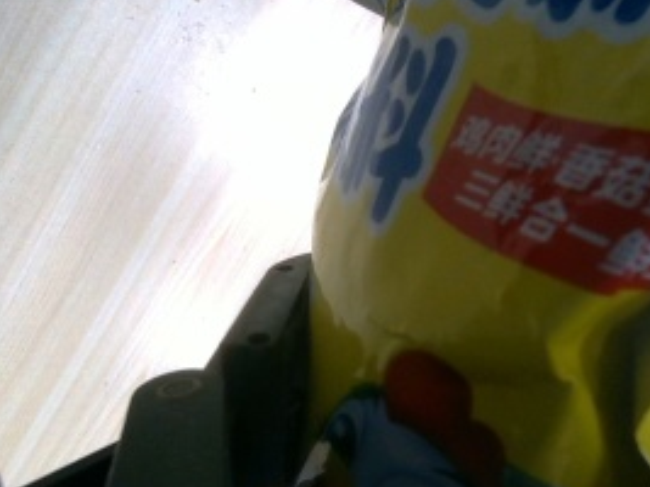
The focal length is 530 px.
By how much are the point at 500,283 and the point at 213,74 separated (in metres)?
0.204

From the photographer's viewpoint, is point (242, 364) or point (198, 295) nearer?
point (242, 364)

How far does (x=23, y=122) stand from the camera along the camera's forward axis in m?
0.177

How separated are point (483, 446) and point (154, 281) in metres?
0.251

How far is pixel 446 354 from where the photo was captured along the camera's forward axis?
2.47 inches

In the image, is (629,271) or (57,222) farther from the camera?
(57,222)

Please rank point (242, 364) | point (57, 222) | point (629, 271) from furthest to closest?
1. point (57, 222)
2. point (242, 364)
3. point (629, 271)

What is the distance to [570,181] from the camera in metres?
0.053

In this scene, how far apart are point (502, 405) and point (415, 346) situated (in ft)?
0.042

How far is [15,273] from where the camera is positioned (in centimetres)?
21.0

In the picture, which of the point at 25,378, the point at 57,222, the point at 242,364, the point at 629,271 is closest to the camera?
the point at 629,271

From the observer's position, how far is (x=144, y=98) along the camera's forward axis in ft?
0.694

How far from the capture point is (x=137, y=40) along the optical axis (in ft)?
0.634

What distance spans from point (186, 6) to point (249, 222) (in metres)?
0.152

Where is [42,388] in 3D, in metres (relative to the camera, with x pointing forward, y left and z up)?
(0.262, 0.129, -0.067)

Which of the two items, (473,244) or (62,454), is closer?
(473,244)

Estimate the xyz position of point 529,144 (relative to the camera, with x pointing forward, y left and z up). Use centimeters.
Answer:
(5.5, -2.2, 1.1)

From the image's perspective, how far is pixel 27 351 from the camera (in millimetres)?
239

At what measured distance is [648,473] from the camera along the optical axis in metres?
0.059

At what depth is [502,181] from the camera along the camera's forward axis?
0.188 feet

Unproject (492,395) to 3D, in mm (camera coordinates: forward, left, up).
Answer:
(61, -20, -18)

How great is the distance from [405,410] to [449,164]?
3.1 cm
